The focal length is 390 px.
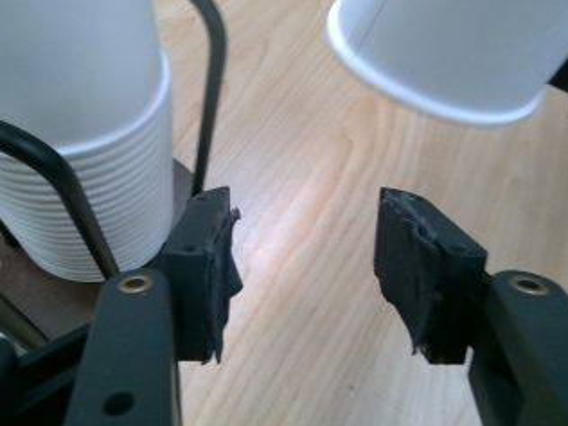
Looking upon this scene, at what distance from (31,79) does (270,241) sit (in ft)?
0.511

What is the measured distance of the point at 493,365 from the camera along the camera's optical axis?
0.074 metres

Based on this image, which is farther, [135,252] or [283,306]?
[283,306]

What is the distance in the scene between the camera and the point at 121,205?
0.144 metres

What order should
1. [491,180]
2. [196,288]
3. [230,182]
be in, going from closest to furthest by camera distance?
[196,288], [230,182], [491,180]

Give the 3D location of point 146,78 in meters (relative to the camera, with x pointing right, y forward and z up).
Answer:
(-0.042, 0.117, 0.041)

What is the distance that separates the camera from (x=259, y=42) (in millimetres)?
327

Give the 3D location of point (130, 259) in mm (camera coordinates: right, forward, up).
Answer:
(-73, 181, -22)

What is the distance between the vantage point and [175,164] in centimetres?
23.0

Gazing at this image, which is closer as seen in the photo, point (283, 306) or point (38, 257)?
point (38, 257)

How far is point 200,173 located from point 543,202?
10.20 inches

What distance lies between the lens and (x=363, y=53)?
0.121m

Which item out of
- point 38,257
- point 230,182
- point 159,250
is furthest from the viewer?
point 230,182

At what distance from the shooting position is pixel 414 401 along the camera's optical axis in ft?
0.657

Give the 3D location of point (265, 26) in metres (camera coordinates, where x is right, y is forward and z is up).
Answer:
(-0.017, 0.340, 0.164)

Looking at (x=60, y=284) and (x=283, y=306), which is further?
(x=283, y=306)

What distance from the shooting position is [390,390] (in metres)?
0.200

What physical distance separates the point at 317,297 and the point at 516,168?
0.676ft

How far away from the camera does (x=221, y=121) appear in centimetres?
27.1

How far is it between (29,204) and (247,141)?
0.160 m

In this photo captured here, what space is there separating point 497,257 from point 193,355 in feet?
0.803

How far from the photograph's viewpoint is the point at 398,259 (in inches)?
3.73

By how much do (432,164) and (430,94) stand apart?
0.188 m
